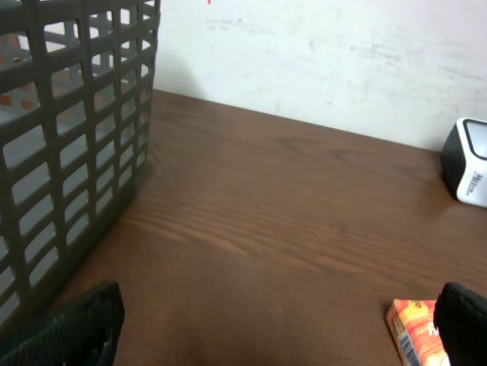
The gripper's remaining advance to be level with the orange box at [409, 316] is 4.6 in.
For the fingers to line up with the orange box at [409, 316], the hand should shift 4.1 in to the right.
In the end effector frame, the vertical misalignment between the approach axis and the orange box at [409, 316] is 5.3 in down.
